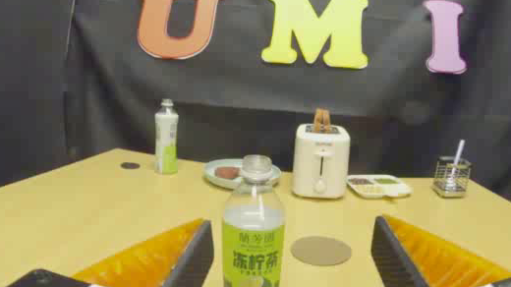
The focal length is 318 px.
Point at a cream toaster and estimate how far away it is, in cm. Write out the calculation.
Position in the image: (321, 161)
Opposite edges: (294, 159), (348, 163)
Size in pixels = √((348 - 294)² + (163 - 159)²) = 54 px
Actual size ≈ 12.3 cm
Distance from the camera = focal length × actual size / size in pixels = 318 × 12.3 / 54 = 72.4 cm
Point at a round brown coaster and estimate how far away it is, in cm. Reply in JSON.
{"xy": [321, 252], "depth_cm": 43.6}
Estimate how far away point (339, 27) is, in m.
1.01
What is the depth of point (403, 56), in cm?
100.4
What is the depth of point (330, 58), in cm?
100.5
